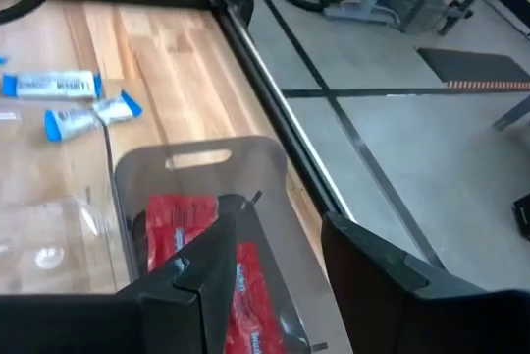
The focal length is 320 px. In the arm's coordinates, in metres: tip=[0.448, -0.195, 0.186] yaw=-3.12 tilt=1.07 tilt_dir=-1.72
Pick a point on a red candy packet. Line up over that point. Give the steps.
Red candy packet: at (179, 214)
Going straight down, the gripper lands at: (202, 343)
Offset right in the picture: about -0.035 m
Offset up in the picture: about 0.096 m
Picture right, in the arm's axes = (cos(yaw), sin(yaw)) = (cos(-3.12), sin(-3.12)) = (-1.000, -0.022)
Picture up, in the arm's axes = (-sin(yaw), cos(yaw)) = (0.022, -1.000)
Move = offset right * picture right + offset up * picture up = -0.035 * (-1.000, -0.022) + 0.096 * (0.022, -1.000) = (0.037, -0.095) m
Target = tip + move = (0.448, -0.195) + (0.037, -0.095) = (0.485, -0.290) m
Length of the move = sqrt(0.037^2 + (-0.095)^2) = 0.102 m
Already lined up (within 0.02 m)? 0.102 >= 0.02, so no
